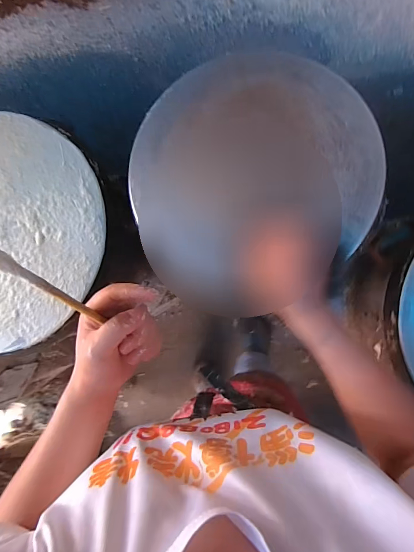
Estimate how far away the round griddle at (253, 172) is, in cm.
49.7
